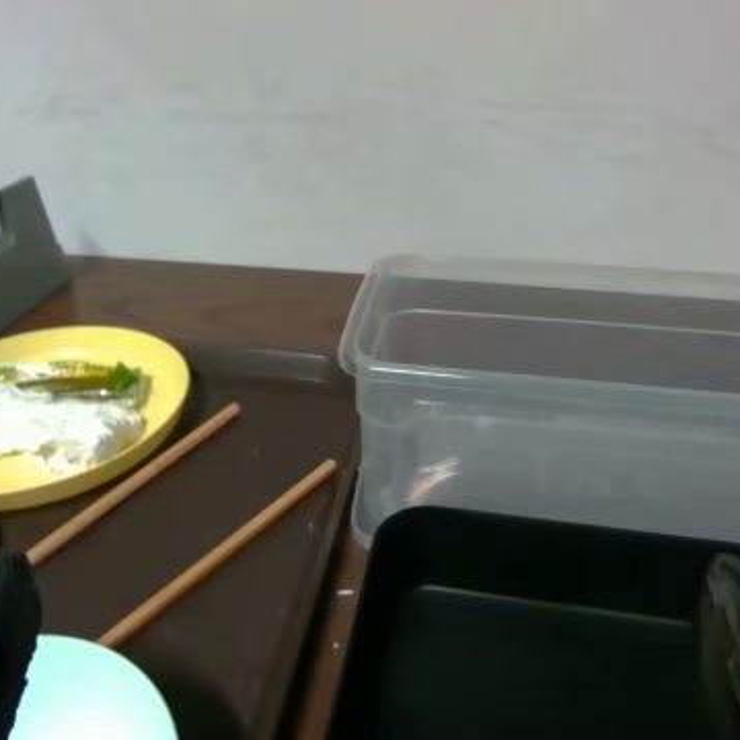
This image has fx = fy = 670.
Distance from the claw tips to the chopstick @ (303, 490) is estimated at 27.0 cm.
